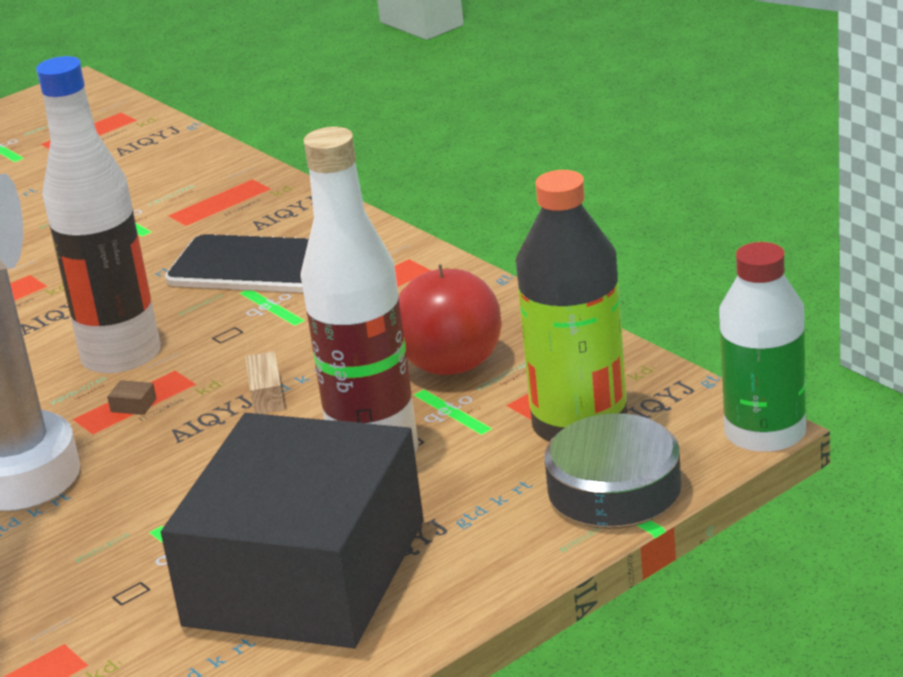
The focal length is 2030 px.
How far would I have to move to get from the block at [264, 383] to point [635, 444] in a straight line? Round it. 1 foot
How far would I have to move to get from point [329, 20] to the bottle at [763, 353] in a straight line? Round it. 10 feet
How far would I have to move to get from the can at [613, 470] to point [166, 622] in a straight line? Round it. 1 foot
I'm wondering how far point [246, 512] is from point [708, 422]. Round it. 1 foot
Report the depth value at the block at [264, 383]. Round it. 5 feet
What's the depth to the can at [613, 470]? Round it. 4 feet
